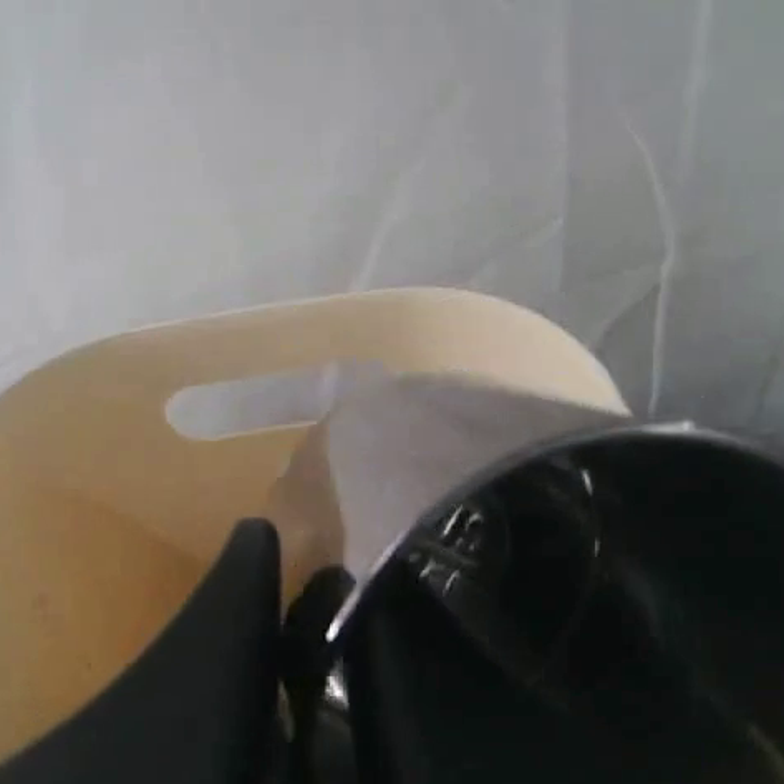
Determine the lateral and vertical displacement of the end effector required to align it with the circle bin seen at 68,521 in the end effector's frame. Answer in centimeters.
left 7.8 cm and down 7.2 cm
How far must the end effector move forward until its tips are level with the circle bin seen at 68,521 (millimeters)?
132 mm
